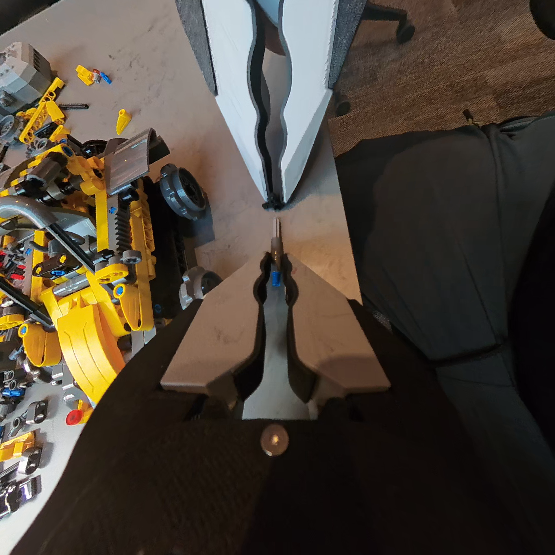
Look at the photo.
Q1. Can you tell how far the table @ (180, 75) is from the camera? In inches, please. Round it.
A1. About 9in from the camera.

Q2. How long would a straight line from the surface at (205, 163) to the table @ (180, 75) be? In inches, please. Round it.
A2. My estimate is 5in.

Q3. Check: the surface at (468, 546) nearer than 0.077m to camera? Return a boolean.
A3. True

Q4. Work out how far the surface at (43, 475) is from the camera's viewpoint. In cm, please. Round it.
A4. The depth is 16cm.

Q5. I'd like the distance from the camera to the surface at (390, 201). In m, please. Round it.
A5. Looks like 0.24m.

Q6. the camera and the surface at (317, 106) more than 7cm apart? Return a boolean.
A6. True

